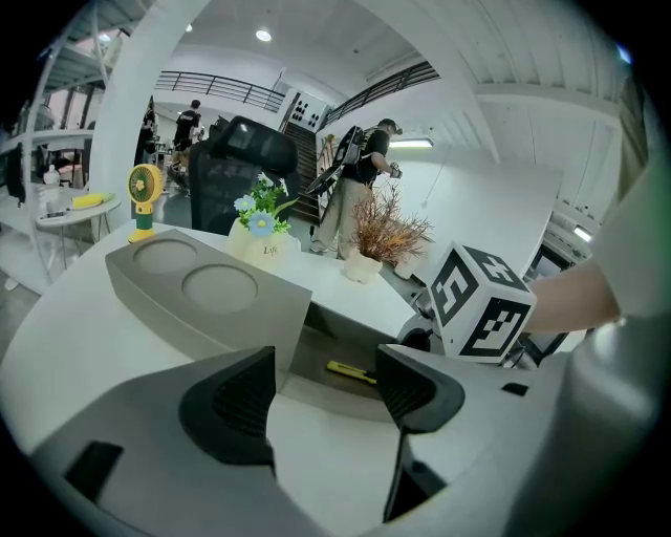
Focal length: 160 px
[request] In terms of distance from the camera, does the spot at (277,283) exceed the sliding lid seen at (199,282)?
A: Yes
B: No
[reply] A: Yes
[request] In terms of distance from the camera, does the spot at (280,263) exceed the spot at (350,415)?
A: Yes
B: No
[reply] A: Yes
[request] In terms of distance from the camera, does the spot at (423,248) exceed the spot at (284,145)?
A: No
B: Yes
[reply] B: Yes
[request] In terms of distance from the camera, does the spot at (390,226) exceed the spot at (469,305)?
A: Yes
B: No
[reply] A: Yes
